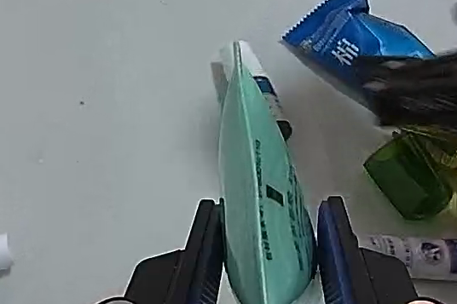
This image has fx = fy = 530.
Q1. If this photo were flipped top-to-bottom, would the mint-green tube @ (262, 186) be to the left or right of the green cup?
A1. left

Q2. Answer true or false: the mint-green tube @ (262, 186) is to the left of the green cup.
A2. true

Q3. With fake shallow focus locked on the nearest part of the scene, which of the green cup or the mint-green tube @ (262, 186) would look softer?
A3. the green cup

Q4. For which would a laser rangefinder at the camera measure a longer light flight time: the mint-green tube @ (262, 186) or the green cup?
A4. the green cup

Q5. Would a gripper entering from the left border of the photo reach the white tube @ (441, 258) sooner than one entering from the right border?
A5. no

